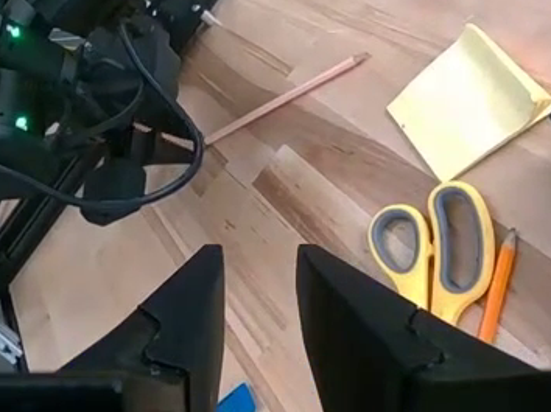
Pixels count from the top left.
Query: Which side of centre would the scissors appear on in a copy of this photo wrongly mirrored left-to-right once, left or right? Format: JSON
Result: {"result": "left"}
Query: Relative to the scissors, is a rightward gripper move in the camera view a move away from or toward it? Format: JSON
Result: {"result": "toward"}
